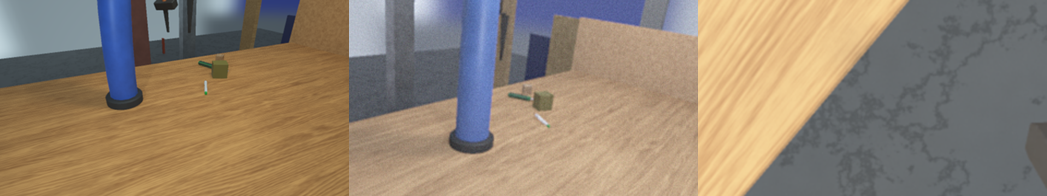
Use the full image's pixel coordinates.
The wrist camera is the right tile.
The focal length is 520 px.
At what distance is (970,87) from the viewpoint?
131.0cm

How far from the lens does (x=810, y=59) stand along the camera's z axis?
0.680 ft

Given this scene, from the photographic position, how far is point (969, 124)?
1.364m

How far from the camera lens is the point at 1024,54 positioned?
1273 millimetres

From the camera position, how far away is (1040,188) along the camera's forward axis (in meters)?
1.476

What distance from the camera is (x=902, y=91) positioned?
1.308 m

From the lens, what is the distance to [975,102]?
4.374 feet

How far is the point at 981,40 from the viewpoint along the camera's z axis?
124.8 cm

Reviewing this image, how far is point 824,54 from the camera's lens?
0.206 meters
